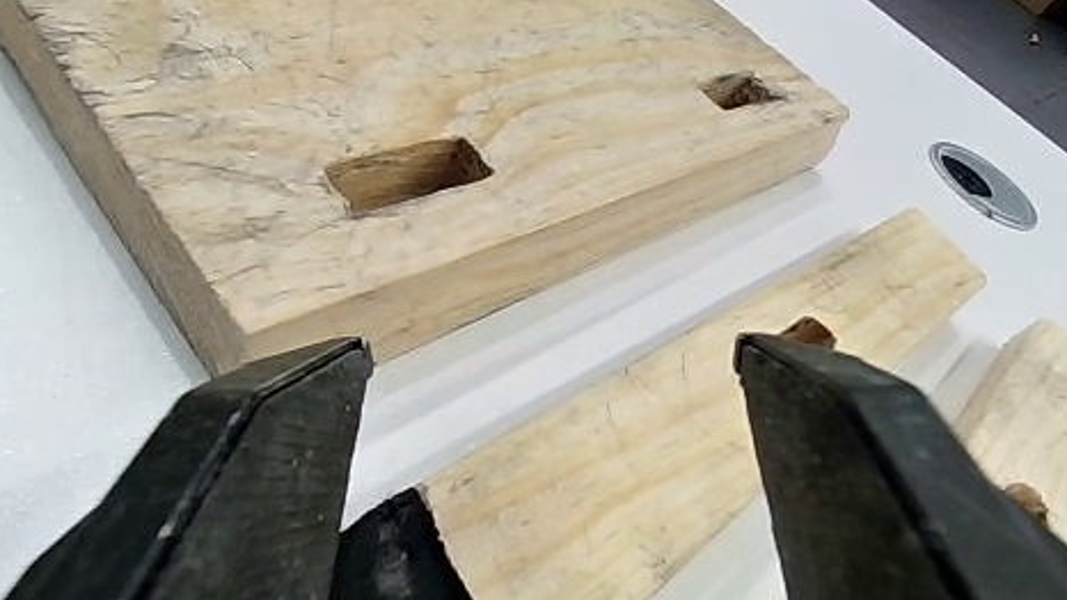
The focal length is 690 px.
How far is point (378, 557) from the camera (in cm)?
10.3
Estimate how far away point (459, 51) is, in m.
0.184
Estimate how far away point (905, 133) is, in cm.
34.0
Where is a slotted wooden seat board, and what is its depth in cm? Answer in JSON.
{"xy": [369, 120], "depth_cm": 15.3}
